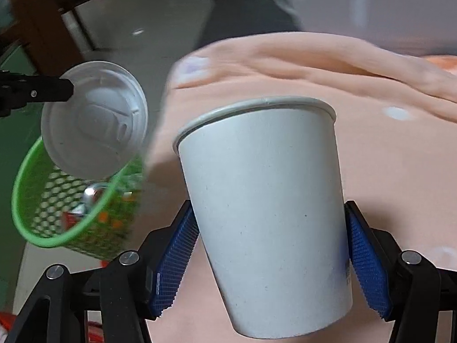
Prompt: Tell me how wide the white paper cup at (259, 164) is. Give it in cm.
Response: 5.3 cm.

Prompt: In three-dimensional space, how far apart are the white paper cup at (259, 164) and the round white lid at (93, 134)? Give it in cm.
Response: 16.7 cm.

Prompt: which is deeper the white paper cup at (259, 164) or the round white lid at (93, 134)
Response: The round white lid.

